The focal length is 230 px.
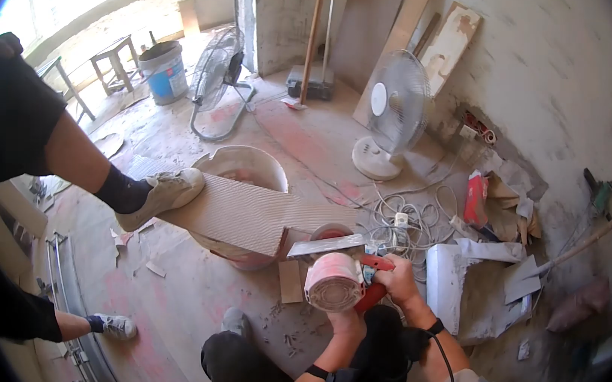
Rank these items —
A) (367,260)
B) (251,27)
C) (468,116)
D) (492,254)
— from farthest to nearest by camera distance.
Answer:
(251,27) > (468,116) > (492,254) > (367,260)

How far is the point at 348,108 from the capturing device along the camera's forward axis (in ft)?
4.197

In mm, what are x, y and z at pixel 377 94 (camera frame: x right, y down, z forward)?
(273, -365, 796)

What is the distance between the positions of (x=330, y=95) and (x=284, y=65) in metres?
0.460

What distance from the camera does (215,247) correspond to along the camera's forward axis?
1.652 feet

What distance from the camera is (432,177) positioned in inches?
42.87

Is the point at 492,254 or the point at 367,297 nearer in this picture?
the point at 367,297

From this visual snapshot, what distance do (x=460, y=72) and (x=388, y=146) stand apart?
54.6 centimetres

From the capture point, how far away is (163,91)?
1.129 meters

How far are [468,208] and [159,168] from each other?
1295 millimetres

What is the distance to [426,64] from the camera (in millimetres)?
869

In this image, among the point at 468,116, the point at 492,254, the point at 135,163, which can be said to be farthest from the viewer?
the point at 468,116

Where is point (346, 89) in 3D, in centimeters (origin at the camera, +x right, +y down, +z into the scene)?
(25.4, -64.1, 135.4)

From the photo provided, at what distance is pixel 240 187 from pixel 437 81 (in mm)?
981

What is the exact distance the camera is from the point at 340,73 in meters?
1.346

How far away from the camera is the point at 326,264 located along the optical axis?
1.211ft

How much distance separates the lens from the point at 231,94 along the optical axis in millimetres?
1260

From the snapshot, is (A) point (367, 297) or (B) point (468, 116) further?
(B) point (468, 116)

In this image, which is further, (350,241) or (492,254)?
(492,254)

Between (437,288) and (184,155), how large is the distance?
1248 mm

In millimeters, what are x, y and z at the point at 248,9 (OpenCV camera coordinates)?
(-341, -1048, 1012)

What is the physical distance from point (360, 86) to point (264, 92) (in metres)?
0.613

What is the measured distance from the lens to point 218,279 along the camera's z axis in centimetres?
75.4
